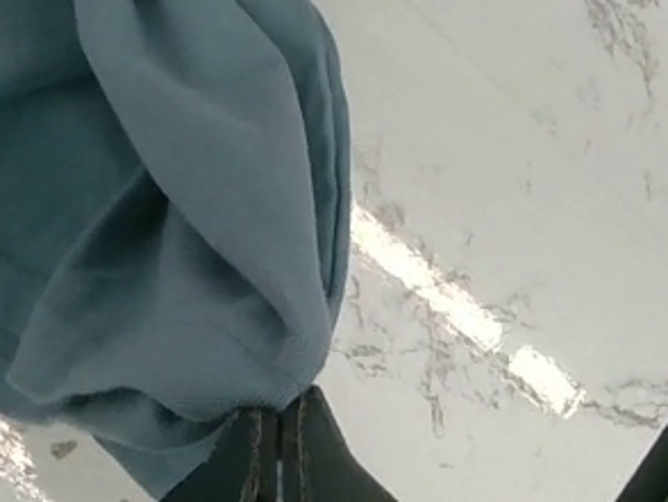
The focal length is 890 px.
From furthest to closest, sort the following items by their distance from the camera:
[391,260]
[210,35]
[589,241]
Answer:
1. [589,241]
2. [391,260]
3. [210,35]

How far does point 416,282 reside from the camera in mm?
389

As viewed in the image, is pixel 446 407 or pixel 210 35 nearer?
pixel 210 35

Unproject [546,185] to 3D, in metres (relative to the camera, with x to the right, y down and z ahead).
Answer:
(0.095, -0.029, 0.408)

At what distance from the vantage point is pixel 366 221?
383 millimetres

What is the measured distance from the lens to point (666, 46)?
0.43m

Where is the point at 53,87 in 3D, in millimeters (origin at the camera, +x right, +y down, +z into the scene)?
(-105, -61, 332)

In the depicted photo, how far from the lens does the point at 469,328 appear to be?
0.40m

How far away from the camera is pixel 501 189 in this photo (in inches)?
15.82

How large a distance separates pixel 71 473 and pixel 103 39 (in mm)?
176

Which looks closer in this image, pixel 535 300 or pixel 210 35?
pixel 210 35

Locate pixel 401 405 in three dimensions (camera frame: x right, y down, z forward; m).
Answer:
(0.029, 0.067, 0.385)

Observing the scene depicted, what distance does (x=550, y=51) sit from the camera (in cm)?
41.1

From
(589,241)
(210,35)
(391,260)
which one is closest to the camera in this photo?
(210,35)

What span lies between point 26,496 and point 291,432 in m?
0.26

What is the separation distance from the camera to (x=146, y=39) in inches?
10.47

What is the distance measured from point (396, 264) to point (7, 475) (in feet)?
0.59

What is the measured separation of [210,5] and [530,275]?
20.0cm

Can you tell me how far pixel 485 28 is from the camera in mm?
403

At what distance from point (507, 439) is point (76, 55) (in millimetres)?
243

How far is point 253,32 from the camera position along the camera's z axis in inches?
10.49

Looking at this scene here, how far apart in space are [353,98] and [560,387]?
16.0 centimetres
